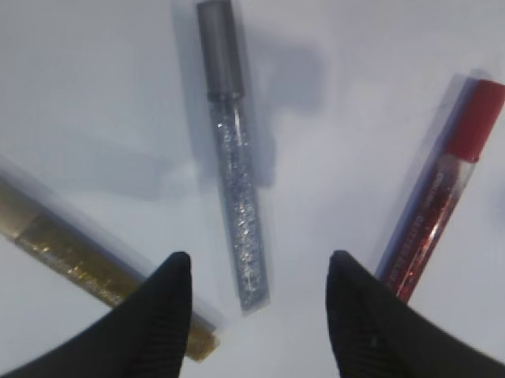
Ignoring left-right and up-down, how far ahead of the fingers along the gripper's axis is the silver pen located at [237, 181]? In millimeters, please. 43 millimeters
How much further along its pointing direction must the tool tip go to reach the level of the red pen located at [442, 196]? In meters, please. 0.056 meters
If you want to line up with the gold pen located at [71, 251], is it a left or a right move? Left
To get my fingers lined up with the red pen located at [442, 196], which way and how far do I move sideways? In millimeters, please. 80 millimeters right
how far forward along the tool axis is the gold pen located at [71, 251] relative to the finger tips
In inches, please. 1.1 inches
